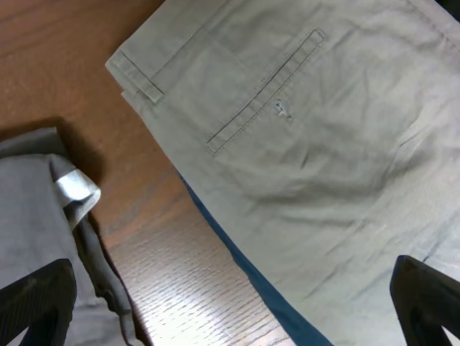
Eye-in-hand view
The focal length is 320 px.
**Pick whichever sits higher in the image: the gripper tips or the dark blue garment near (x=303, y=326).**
The gripper tips.

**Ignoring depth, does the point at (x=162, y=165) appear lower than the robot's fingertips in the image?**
No.

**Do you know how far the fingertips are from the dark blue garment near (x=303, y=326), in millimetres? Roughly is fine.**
About 255mm.

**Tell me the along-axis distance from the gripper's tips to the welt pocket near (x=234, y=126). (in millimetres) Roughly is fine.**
About 191mm.

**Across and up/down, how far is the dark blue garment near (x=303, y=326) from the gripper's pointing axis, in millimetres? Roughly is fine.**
Right by 69mm, down by 197mm.

